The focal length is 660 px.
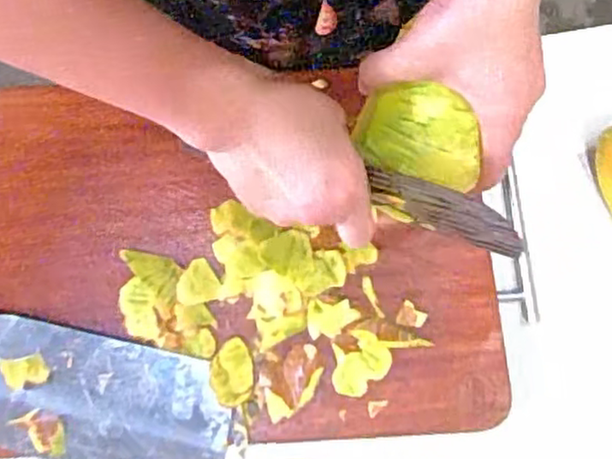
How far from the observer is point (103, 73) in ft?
1.08

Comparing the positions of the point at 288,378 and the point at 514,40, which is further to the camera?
the point at 288,378

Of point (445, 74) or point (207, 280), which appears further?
point (207, 280)

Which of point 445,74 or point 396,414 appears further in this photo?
point 396,414

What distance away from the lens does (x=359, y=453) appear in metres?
0.53

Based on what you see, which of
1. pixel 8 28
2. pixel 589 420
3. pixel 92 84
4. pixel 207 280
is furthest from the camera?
pixel 589 420

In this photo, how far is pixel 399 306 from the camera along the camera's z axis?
511 mm

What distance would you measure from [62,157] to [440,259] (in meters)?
0.31

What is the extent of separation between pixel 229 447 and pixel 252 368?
5.3 cm

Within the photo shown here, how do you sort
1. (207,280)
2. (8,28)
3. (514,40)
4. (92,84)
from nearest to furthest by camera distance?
(8,28)
(92,84)
(514,40)
(207,280)

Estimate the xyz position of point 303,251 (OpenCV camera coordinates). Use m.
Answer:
(-0.004, 0.012, 0.501)

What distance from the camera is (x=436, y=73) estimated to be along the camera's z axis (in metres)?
0.38

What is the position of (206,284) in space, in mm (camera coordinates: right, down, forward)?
(-75, 37, 501)

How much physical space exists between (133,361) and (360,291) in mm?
170

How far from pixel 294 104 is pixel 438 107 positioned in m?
0.09

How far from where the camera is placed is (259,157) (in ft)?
1.21

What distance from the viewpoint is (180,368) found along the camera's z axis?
1.621 feet

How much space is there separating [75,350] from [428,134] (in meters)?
0.29

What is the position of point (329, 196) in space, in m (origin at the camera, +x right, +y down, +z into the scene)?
(0.012, -0.021, 0.379)

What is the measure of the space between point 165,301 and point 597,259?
366 millimetres

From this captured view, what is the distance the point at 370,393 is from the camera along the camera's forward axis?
1.659 ft

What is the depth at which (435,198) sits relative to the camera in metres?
0.41

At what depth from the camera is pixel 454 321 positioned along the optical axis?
1.691 ft
